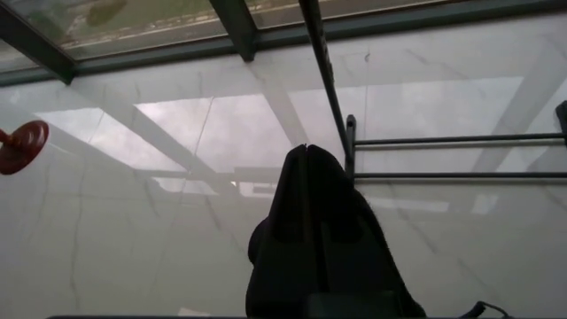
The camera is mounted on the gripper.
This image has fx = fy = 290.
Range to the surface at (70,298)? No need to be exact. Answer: About 1.3 m.
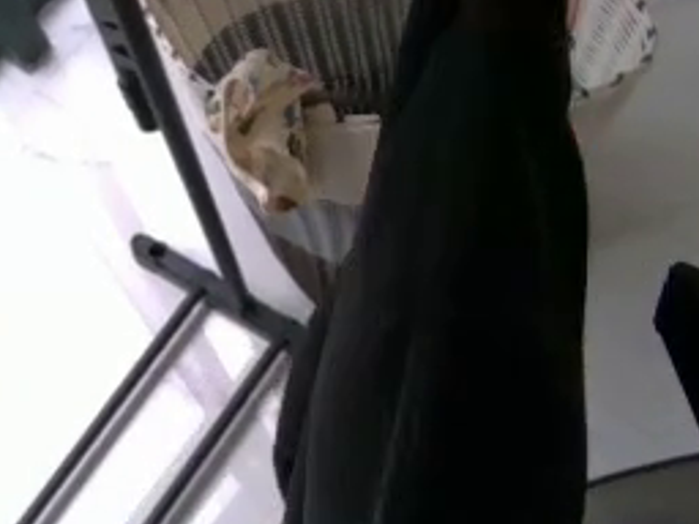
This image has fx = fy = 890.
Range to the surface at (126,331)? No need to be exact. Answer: About 1.3 m.
